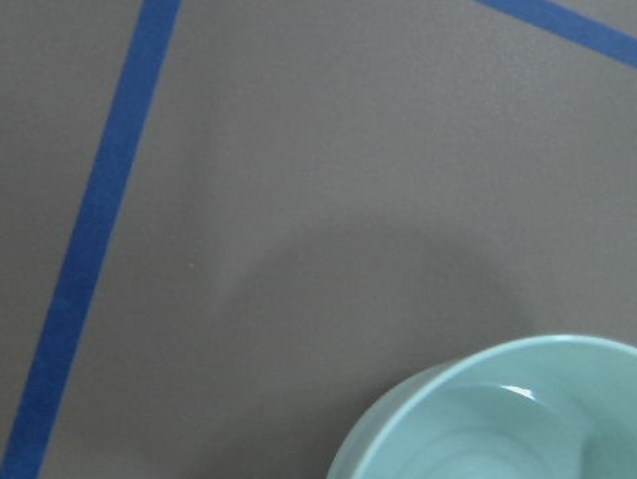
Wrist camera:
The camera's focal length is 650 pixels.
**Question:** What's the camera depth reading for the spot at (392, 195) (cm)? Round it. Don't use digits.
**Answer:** twenty centimetres

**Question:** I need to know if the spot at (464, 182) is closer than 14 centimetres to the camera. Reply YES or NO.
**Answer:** NO

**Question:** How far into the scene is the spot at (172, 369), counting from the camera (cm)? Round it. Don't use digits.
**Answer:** eighteen centimetres

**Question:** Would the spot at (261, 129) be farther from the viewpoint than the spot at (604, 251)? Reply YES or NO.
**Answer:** NO

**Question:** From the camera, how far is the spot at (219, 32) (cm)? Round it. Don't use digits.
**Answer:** nineteen centimetres

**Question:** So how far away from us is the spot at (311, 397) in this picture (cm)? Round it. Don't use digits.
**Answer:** twenty centimetres

